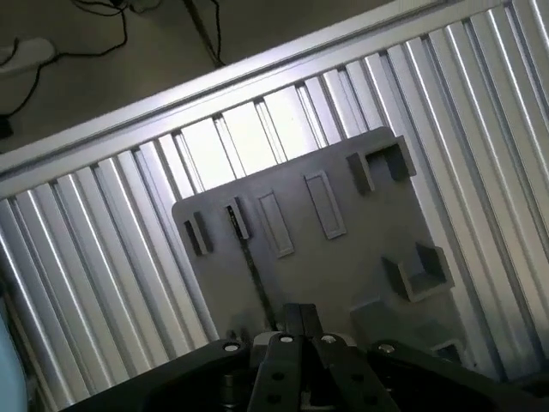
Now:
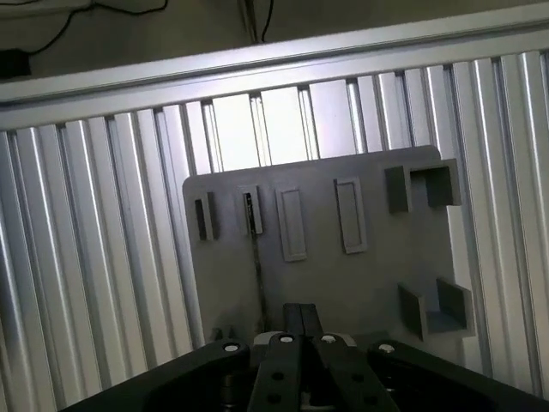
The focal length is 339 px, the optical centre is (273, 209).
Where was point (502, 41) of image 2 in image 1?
[426, 19]
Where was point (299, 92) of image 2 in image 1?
[256, 105]
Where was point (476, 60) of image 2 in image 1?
[407, 41]
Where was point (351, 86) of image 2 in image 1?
[301, 89]
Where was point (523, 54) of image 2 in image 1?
[448, 26]
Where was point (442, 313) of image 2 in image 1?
[425, 273]
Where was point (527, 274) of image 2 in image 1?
[496, 221]
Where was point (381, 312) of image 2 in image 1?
[371, 283]
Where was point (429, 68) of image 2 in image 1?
[366, 58]
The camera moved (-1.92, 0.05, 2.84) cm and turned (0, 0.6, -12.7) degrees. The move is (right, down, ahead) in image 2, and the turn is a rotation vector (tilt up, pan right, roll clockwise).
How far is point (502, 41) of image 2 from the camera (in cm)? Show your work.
In image 1: (426, 19)
Lens distortion: small
Without the rotation = (426, 19) rotated by (0, -0.6, 12.7) degrees = (460, 58)
Disparity in x = 460 − 502 = -42 px
Pixels from centre = 460 − 273 = 187 px
Depth = (focal length × move right − pixels from centre × move ahead) / disparity = (339 × (-1.92) − 187 × 2.84) / (-42) = (-650.88 − 531.08) / (-42) = -1181.96 / (-42) = 28.1 cm
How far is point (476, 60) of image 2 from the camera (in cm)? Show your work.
In image 1: (407, 41)
Lens distortion: small
Without the rotation = (407, 41) rotated by (0, -0.6, 12.7) degrees = (436, 75)
Disparity in x = 436 − 476 = -40 px
Pixels from centre = 436 − 273 = 163 px
Depth = (focal length × move right − pixels from centre × move ahead) / disparity = (339 × (-1.92) − 163 × 2.84) / (-40) = (-650.88 − 462.92) / (-40) = -1113.8 / (-40) = 27.8 cm
